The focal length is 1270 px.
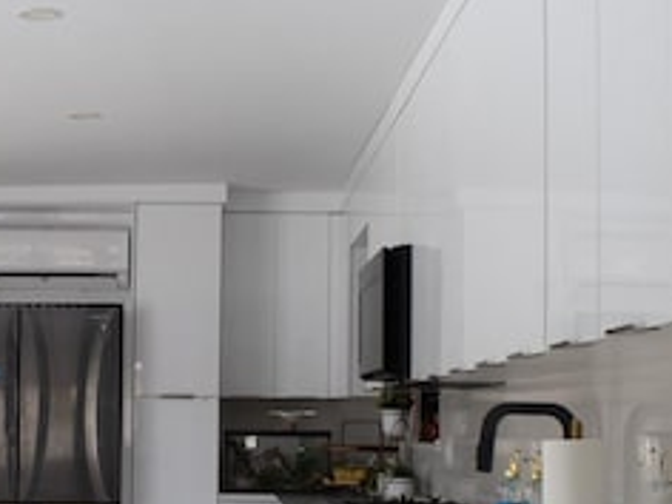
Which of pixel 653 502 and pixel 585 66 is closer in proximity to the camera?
pixel 585 66

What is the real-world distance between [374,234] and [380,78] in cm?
84

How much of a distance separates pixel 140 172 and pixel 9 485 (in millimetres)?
1531

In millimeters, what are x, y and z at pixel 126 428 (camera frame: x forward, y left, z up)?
(5760, 965, -813)

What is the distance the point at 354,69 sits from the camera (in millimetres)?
4043

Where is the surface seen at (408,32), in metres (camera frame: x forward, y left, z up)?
(3.67, -0.19, 0.61)

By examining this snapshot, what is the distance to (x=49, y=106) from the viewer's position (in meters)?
4.46

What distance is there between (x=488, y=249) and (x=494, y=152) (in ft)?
0.68

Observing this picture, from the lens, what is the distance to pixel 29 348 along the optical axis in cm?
562

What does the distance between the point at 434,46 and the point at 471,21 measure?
509 mm

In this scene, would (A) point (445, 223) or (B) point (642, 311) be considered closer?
(B) point (642, 311)

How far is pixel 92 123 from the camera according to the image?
473cm

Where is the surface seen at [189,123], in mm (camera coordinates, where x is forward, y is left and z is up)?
(4752, 549, 474)

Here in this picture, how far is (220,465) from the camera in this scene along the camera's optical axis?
6121 mm

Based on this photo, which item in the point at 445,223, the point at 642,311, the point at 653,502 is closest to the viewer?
the point at 642,311

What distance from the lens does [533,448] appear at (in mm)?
3631

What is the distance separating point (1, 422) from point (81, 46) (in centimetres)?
240

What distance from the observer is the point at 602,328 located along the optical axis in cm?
208

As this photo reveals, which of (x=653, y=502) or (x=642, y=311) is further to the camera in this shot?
(x=653, y=502)

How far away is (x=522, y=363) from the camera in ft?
10.2

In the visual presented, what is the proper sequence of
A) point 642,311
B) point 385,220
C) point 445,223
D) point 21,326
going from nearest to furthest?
1. point 642,311
2. point 445,223
3. point 385,220
4. point 21,326

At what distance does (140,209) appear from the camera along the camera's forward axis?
594 centimetres

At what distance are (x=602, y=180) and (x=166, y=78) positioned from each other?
2.31 m
